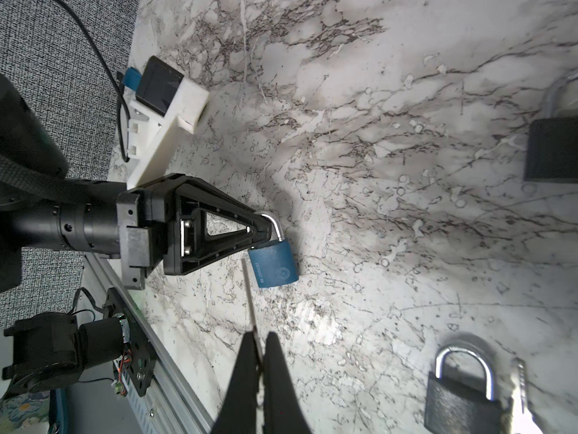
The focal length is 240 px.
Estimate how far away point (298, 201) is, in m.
0.22
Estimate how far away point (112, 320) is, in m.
0.40
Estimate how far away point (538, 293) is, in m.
0.12
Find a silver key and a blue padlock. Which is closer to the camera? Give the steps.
Silver key: pixel (521, 415), depth ≈ 12.3 cm
Blue padlock: pixel (273, 263), depth ≈ 20.4 cm
Comparison: 12.3 < 20.4
Closer: silver key
